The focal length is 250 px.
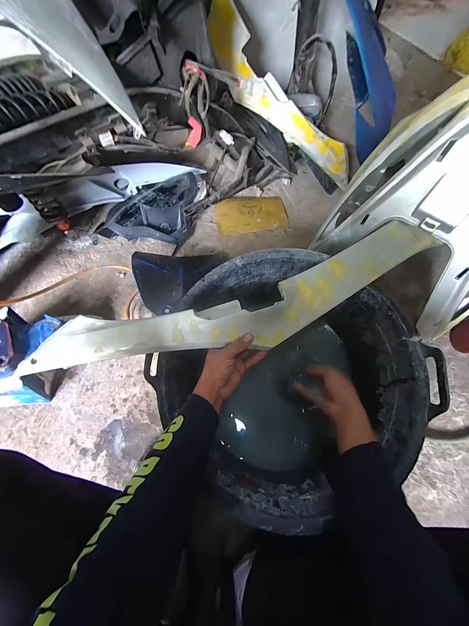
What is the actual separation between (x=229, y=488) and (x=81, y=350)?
33.5 centimetres

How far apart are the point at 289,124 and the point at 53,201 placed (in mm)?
676

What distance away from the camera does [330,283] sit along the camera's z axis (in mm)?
471

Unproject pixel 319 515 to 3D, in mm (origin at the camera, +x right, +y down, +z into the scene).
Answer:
(126, 301, 374)

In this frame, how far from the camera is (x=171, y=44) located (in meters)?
0.43

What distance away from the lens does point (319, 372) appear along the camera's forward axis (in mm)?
470

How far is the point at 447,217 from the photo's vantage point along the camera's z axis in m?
0.43

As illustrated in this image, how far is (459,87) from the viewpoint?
0.39m

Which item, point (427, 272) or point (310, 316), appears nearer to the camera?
point (310, 316)

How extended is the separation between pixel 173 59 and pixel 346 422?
69.4cm

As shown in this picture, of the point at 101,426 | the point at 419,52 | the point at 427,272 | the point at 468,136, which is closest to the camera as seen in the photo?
the point at 468,136

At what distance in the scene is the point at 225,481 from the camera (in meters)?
0.42

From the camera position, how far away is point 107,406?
0.61m

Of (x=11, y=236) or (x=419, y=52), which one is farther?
(x=419, y=52)

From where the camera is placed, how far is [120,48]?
386 millimetres

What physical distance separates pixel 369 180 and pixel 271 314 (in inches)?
15.09

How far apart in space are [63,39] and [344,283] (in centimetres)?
56.9

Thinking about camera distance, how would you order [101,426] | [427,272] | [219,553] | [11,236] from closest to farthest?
[219,553], [101,426], [427,272], [11,236]

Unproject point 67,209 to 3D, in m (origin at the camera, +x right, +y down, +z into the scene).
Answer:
(-0.488, -0.304, 0.738)

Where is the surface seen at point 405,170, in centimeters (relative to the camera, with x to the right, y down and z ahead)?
(30.7, -25.5, 45.1)

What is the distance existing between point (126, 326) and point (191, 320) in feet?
0.37

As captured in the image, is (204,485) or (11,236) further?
(11,236)

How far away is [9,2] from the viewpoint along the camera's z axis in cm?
33.2
